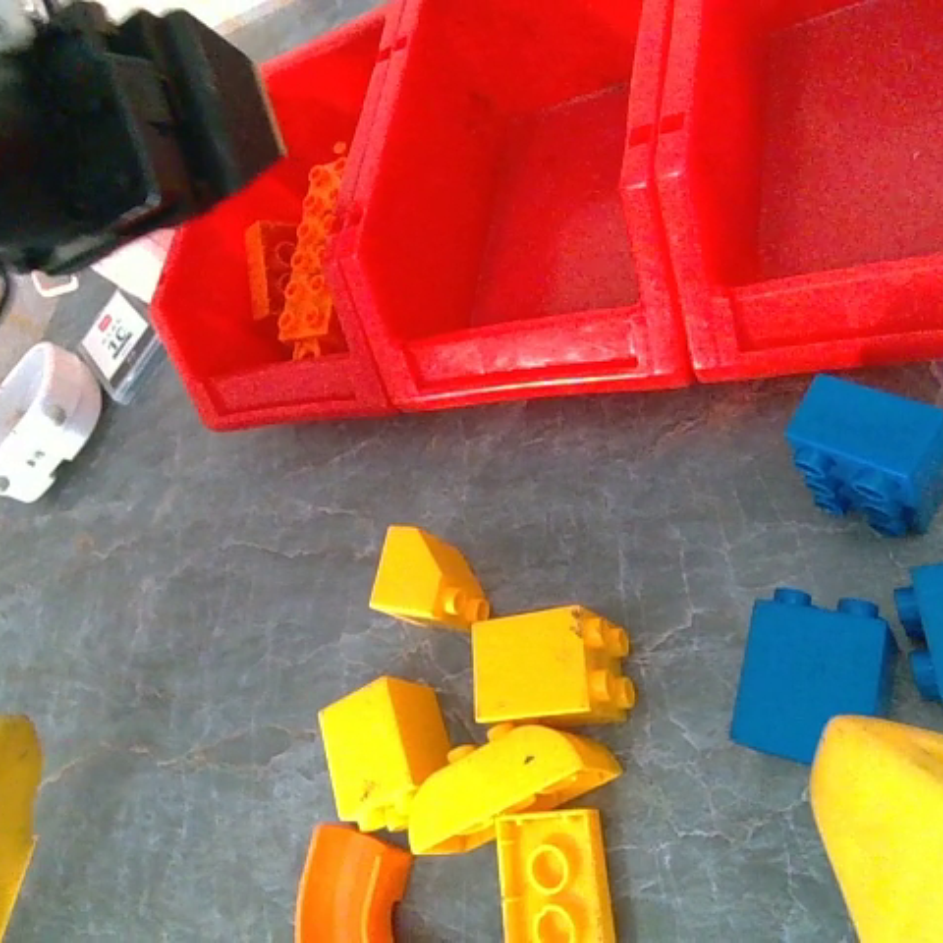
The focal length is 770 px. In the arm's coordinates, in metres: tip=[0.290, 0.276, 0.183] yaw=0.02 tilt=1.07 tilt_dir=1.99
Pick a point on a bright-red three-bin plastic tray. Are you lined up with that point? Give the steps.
Bright-red three-bin plastic tray: at (537, 362)
Where the gripper would land if lowered vertically: (770, 815)
Error right in the image ~ -0.040 m
Error up in the image ~ 0.146 m
Image right, in the arm's axes = (cos(yaw), sin(yaw)) = (cos(0.02), sin(0.02)) = (1.000, 0.020)
Image up, in the arm's axes = (-sin(yaw), cos(yaw)) = (-0.020, 1.000)
Move = error right * image right + error up * image up = -0.040 * (1.000, 0.020) + 0.146 * (-0.020, 1.000) = (-0.043, 0.145) m
Goal = tip + move = (0.290, 0.276) + (-0.043, 0.145) = (0.247, 0.421) m
Length of the move = sqrt((-0.043)**2 + 0.145**2) = 0.151 m
Lined up (within 0.02 m)? 0.151 >= 0.02, so no
